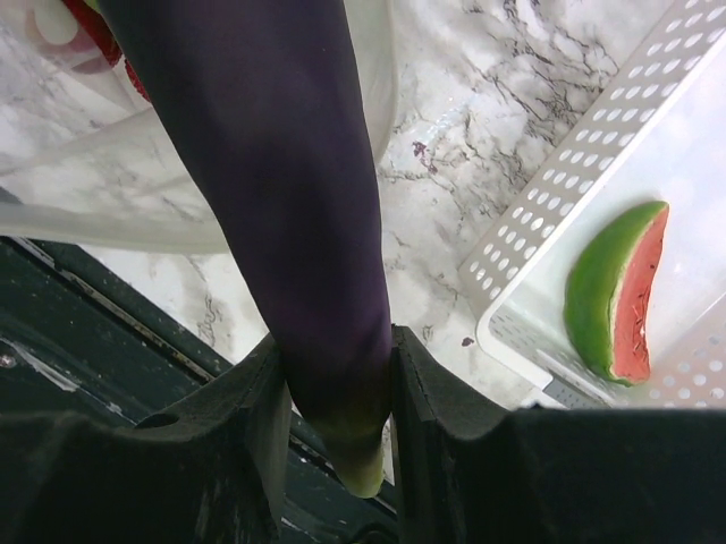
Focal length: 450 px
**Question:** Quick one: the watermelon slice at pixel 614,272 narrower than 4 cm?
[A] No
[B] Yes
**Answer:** A

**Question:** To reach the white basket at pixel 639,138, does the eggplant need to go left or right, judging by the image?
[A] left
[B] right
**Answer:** B

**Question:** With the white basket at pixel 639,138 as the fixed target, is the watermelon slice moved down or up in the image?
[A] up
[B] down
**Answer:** A

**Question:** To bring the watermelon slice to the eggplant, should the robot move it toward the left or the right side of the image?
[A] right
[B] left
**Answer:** B

